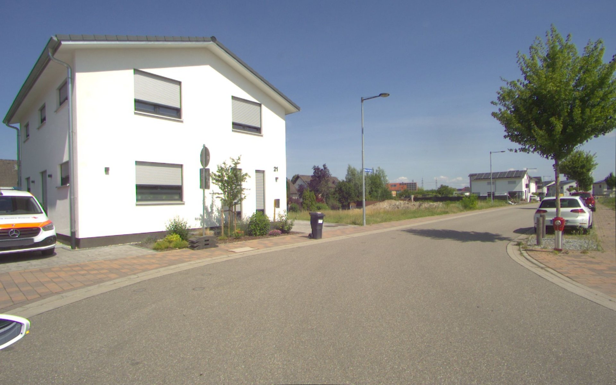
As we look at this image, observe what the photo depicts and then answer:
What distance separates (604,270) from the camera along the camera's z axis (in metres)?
6.60

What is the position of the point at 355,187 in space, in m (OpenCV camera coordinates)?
(10.75, -2.43, 71.47)

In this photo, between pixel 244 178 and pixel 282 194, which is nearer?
pixel 244 178

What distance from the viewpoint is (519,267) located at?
23.8 feet

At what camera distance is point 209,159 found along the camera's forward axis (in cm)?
931

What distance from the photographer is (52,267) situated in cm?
691

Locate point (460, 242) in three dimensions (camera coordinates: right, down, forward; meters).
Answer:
(5.39, 1.48, 11.17)

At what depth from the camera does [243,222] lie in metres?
12.6

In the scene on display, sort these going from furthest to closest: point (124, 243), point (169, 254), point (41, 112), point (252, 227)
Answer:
1. point (41, 112)
2. point (252, 227)
3. point (124, 243)
4. point (169, 254)

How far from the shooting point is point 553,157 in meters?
10.2

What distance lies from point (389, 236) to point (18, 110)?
59.8ft

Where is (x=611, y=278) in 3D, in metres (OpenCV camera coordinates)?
(5.87, 1.48, 6.10)

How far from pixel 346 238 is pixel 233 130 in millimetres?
6566

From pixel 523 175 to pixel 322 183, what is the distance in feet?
167

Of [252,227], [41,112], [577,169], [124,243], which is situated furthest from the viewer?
[577,169]

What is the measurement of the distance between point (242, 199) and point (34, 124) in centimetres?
1062

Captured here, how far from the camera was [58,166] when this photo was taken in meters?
11.4

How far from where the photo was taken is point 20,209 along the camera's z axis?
8.65m

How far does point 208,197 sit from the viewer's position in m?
12.7

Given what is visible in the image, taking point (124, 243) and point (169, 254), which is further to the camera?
point (124, 243)

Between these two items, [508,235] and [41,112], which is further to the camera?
[41,112]

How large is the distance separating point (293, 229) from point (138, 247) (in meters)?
6.49

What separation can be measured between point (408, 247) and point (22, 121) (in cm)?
2083
